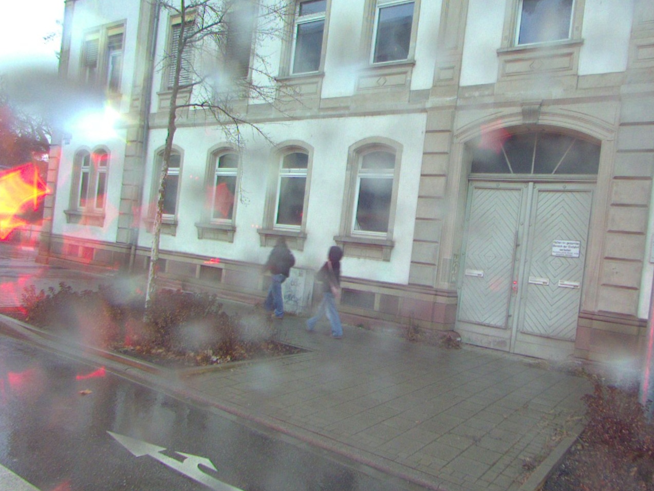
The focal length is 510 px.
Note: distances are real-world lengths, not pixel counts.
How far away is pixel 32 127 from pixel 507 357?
14762 mm

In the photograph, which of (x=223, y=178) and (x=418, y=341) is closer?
(x=418, y=341)

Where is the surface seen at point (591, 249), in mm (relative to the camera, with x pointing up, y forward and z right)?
(-48, 8405, 4625)

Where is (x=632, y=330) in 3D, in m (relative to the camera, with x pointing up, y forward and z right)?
(-1.28, 7.44, 4.83)

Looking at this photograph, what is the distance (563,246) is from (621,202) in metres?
1.31

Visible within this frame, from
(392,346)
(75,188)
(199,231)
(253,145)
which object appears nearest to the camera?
(392,346)

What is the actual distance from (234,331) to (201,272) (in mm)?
6776

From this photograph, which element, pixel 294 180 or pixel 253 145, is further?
pixel 253 145

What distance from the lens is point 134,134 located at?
16.2 meters

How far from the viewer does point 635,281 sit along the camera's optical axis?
7.49m

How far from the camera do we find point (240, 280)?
13.1 m

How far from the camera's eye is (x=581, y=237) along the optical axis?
8.55 metres

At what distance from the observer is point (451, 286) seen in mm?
9750

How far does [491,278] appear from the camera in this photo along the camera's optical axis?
31.3 feet

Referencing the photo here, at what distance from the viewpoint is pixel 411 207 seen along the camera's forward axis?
10.3 m

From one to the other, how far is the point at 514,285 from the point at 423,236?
1.97m

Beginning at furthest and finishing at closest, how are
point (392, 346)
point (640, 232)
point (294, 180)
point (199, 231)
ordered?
point (199, 231), point (294, 180), point (392, 346), point (640, 232)

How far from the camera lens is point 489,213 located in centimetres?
968

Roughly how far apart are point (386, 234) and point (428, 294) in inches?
67.4

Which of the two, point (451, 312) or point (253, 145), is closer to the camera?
point (451, 312)

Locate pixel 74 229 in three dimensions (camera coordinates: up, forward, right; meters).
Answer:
(0.50, 18.11, -8.31)

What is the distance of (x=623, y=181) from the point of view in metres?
7.73

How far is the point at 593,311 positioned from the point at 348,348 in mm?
4101
